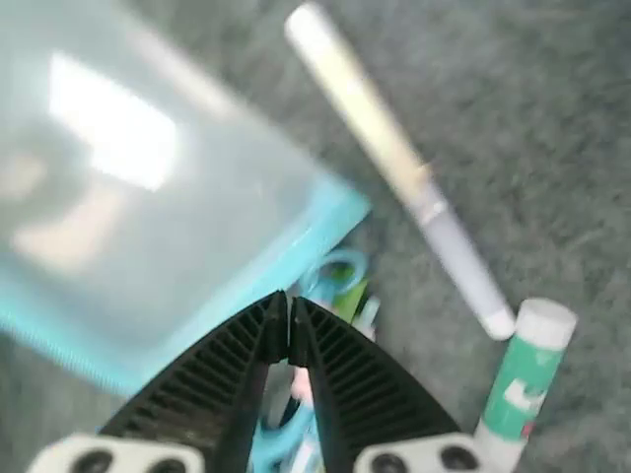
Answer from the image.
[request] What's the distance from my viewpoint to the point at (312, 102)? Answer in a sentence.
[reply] The distance between the lens and the point at (312, 102) is 15.4 cm.
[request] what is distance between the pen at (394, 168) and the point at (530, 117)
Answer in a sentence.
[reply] The distance separating the pen at (394, 168) and the point at (530, 117) is roughly 5.1 cm.
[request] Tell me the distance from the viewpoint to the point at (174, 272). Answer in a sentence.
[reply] The point at (174, 272) lies at roughly 17.6 cm from the camera.
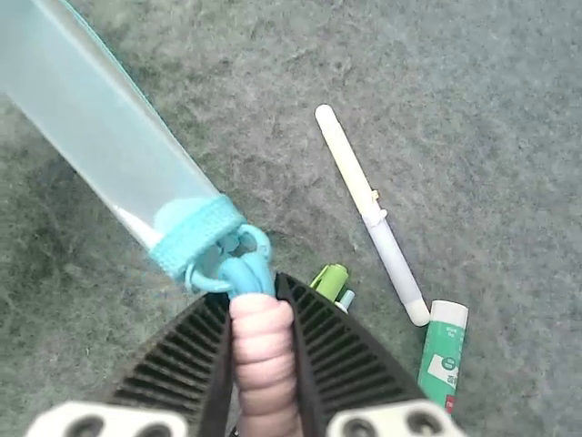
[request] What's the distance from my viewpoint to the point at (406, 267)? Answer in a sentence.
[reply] The distance between the lens and the point at (406, 267) is 23.9 cm.
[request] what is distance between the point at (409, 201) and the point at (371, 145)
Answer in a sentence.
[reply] The distance separating the point at (409, 201) and the point at (371, 145) is roughly 4.4 cm.
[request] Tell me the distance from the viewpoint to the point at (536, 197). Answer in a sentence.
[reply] The point at (536, 197) lies at roughly 28.0 cm from the camera.
